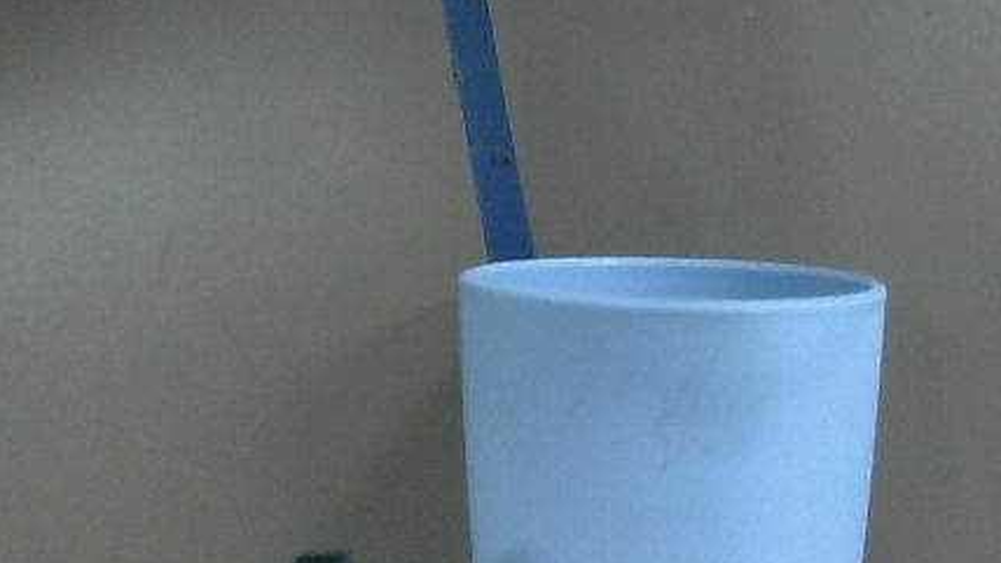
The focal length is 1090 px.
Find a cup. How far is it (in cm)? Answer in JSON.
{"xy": [672, 412], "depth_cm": 17.0}
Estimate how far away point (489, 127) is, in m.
0.242
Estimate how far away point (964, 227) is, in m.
0.252
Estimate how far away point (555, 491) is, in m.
0.176
